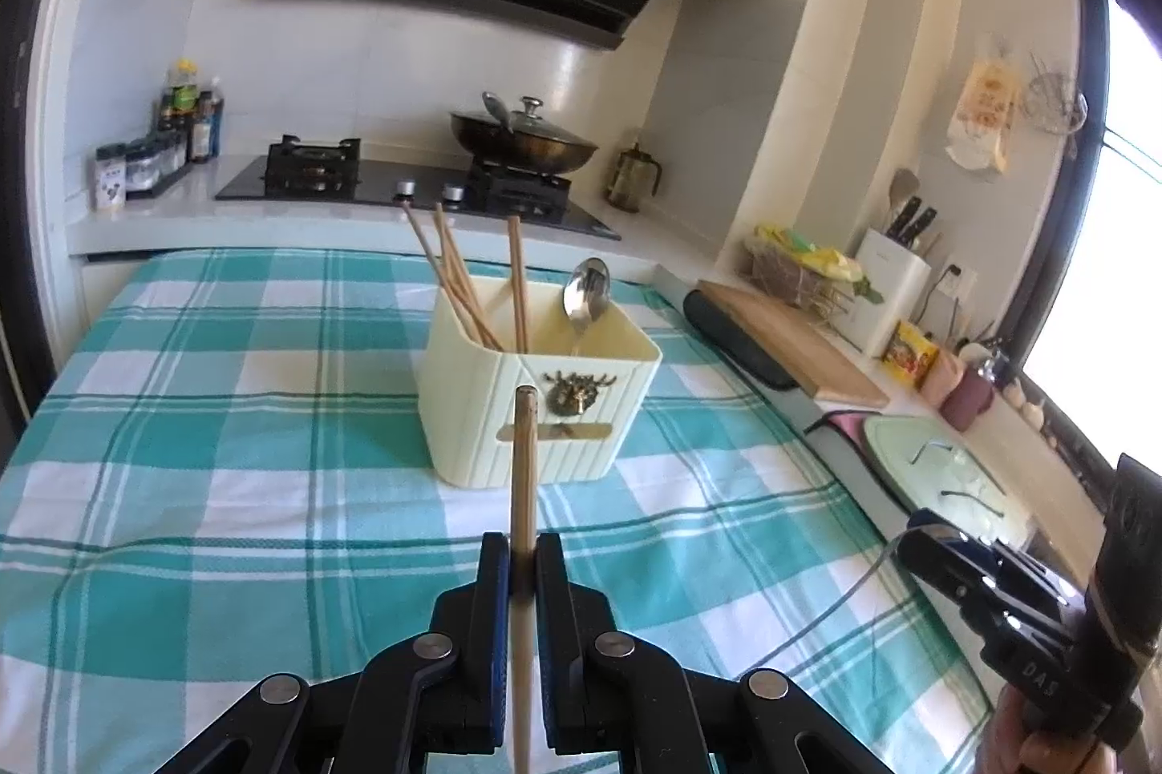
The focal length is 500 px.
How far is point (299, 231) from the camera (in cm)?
63.6
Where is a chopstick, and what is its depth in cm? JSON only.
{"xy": [513, 223], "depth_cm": 41.7}
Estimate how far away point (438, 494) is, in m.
0.37
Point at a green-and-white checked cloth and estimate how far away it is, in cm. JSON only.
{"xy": [220, 505], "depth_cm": 30.2}
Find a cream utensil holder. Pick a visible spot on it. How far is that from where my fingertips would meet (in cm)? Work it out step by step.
Where the fingertips would meet: at (515, 551), depth: about 13.1 cm
Cream utensil holder: at (469, 385), depth: about 32.7 cm
Forward = object depth - fingertip depth = 32.7 - 13.1 = 19.6 cm
Right of the fingertips: about -3.1 cm
Down from the fingertips: about -5.9 cm
Straight-line distance = sqrt(forward^2 + right^2 + down^2) = sqrt(19.6^2 + (-3.1)^2 + (-5.9)^2) = 20.7 cm
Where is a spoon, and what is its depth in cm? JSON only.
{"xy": [585, 298], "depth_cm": 43.0}
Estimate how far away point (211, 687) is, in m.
0.21
